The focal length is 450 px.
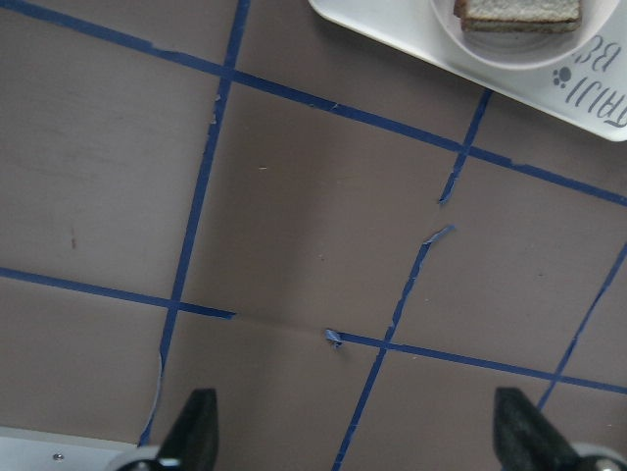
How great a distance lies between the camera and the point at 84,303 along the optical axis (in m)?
0.454

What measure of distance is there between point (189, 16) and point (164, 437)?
448 mm

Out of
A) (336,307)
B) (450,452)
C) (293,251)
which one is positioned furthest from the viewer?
(450,452)

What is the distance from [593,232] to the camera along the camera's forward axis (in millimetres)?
514

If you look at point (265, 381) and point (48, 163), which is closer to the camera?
point (48, 163)

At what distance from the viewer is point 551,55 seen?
1.399 ft

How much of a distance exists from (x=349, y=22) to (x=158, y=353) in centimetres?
38.0

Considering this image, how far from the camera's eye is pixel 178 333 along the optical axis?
1.582 ft

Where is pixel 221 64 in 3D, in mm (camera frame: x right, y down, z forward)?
(-82, -150, 393)

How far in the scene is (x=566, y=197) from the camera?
0.492m

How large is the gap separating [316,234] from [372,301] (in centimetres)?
10.3

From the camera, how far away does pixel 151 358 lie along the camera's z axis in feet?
1.602

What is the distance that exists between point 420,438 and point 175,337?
341mm

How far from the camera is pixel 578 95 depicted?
17.83 inches

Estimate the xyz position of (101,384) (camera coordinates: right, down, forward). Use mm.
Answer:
(-232, 158, 490)

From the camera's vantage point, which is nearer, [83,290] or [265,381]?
[83,290]

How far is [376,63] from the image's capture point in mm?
412
